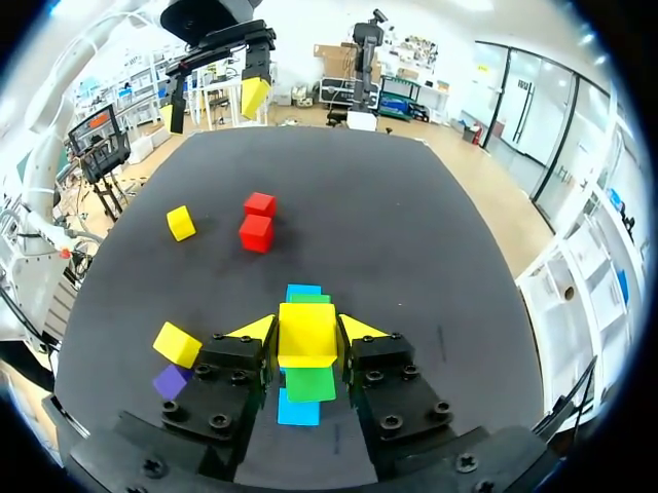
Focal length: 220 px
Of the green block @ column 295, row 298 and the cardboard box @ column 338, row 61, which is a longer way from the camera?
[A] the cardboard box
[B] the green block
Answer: [A] the cardboard box
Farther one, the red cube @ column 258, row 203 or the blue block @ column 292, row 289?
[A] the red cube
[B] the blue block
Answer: [A] the red cube
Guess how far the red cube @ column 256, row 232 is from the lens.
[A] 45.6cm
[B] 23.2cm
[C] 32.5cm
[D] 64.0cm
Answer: [B] 23.2cm
